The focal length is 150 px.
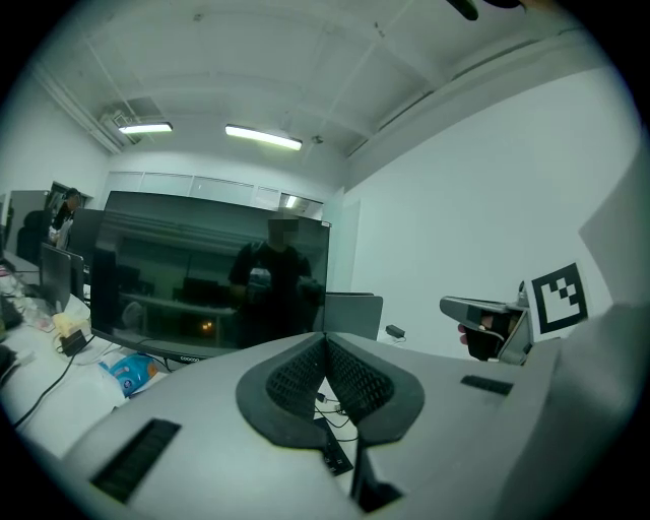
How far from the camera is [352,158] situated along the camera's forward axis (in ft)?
11.652

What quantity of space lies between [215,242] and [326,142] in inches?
165.48

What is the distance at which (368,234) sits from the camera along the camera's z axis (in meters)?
2.211

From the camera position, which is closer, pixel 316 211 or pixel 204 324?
pixel 204 324

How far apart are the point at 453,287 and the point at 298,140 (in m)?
2.988

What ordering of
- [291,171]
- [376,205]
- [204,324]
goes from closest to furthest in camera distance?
[204,324]
[376,205]
[291,171]

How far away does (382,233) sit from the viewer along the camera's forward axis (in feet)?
6.416

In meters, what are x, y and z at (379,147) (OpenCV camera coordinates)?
(1.100, -2.260, 2.609)

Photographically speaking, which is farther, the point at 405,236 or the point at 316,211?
the point at 316,211

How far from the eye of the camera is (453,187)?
3.637 ft

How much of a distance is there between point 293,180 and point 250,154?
1141 millimetres

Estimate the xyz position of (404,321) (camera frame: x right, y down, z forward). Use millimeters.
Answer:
(847, 663, 1458)

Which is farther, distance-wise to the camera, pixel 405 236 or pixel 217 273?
pixel 405 236

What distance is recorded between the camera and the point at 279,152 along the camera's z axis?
3.077 metres

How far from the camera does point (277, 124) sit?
266.3 cm

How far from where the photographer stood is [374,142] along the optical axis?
278.4cm

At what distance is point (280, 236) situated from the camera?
0.372 meters

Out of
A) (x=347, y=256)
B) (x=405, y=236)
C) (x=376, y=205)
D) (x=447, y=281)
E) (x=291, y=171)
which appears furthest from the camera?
(x=291, y=171)

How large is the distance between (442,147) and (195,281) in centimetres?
216.7

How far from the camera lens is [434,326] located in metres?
1.160

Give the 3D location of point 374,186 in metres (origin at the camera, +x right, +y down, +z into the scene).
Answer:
(0.769, -1.140, 2.202)

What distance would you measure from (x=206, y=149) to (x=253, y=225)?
3939 mm

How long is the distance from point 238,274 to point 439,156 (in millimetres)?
2015
